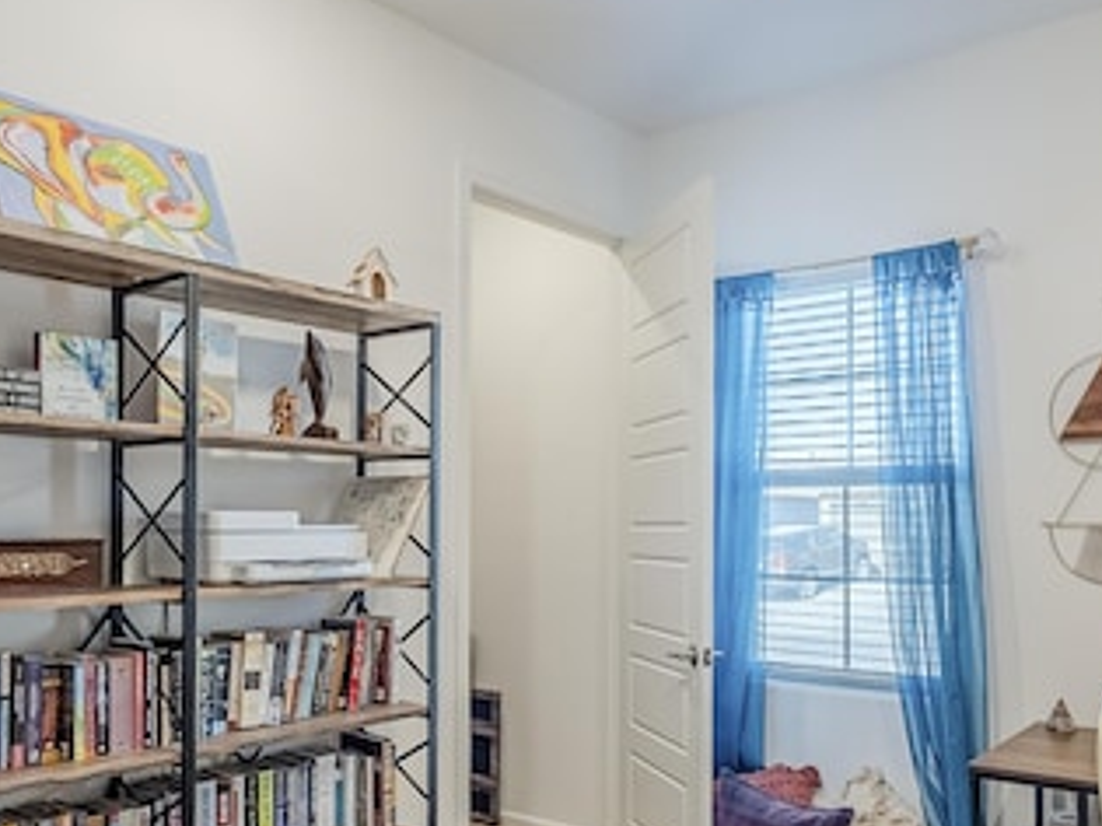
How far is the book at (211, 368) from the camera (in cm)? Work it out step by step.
Edges: (203, 312), (203, 425)
Actual span ≈ 26.3 cm
Span in the image = 425 - 312 = 113 px
Focal length ≈ 1050 px
Distance = focal length × actual span / span in the image = 1050 × 26.3 / 113 = 244.4 cm
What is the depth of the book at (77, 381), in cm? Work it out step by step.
Edges: (77, 333), (77, 418)
Actual span ≈ 17.5 cm
Span in the image = 418 - 333 = 85 px
Distance = focal length × actual span / span in the image = 1050 × 17.5 / 85 = 216.2 cm
